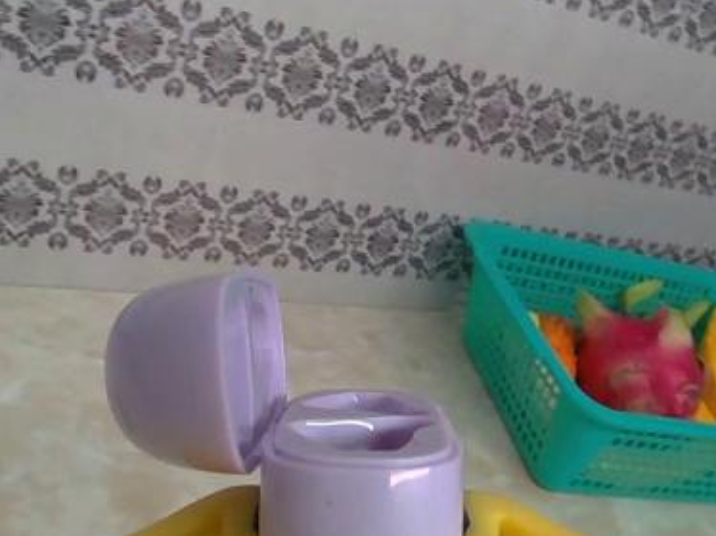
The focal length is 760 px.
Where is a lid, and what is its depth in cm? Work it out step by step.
Position in the image: (196, 366)
Edges: (195, 280), (195, 468)
Size in pixels = 468 − 280 = 188 px
True size ≈ 2.1 cm
Distance = focal length × true size / size in pixels = 760 × 2.1 / 188 = 8.5 cm
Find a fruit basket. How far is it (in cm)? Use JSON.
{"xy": [579, 452], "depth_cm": 52.2}
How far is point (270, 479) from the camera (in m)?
0.073
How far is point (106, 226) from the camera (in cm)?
56.9
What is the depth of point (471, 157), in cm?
65.8
